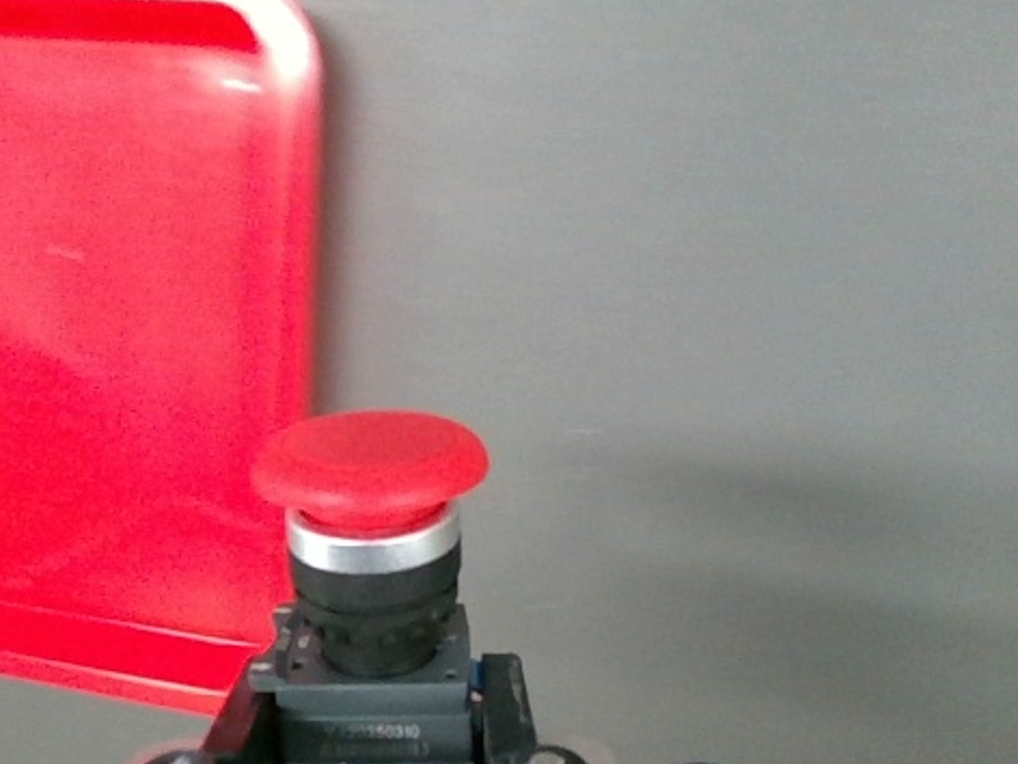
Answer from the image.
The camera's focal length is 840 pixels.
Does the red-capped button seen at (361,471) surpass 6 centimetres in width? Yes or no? no
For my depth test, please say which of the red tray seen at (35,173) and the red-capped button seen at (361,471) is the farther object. the red tray
